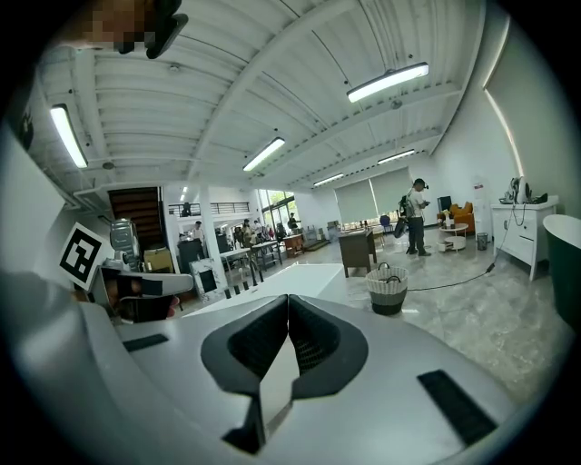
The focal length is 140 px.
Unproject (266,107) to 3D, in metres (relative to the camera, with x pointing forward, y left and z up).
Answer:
(1.641, 0.358, 1.857)

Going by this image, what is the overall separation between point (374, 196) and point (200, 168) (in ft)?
18.527

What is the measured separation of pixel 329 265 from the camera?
151.8 centimetres

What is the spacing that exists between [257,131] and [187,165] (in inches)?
70.32

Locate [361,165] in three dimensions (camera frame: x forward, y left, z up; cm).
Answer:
(437.4, -258.9, 236.0)

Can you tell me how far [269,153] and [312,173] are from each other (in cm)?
275.7

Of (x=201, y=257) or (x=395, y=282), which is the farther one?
(x=201, y=257)

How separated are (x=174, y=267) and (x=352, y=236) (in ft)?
12.183

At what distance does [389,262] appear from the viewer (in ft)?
7.690

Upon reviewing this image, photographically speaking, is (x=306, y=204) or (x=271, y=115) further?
(x=306, y=204)

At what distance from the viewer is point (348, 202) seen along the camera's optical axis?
5.063 m

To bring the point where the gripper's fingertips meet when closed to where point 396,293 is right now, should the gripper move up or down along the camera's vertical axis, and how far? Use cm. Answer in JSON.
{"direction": "down", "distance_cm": 53.3}

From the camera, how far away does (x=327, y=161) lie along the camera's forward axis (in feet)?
12.977

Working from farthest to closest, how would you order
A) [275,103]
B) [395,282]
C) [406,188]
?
[406,188], [275,103], [395,282]

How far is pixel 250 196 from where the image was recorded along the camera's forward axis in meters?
5.941

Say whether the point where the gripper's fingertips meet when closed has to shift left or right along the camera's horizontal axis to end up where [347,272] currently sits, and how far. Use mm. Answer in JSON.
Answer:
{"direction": "right", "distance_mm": 1017}

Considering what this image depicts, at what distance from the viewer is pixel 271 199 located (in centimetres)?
558.3

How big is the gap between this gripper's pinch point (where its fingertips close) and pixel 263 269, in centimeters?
414.5

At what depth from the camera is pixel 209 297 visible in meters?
2.391

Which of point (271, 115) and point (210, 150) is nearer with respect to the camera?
point (271, 115)

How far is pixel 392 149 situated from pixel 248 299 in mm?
4829

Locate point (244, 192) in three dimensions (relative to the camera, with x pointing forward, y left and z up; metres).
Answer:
(5.939, 2.068, 1.719)

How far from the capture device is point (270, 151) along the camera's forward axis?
233.4 centimetres

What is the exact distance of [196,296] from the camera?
2544 millimetres

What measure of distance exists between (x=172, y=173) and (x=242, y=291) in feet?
10.624

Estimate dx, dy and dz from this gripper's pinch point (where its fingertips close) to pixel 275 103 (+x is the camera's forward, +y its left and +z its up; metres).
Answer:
(1.477, 0.210, 1.936)

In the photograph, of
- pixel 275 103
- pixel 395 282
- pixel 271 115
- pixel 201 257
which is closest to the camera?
pixel 395 282
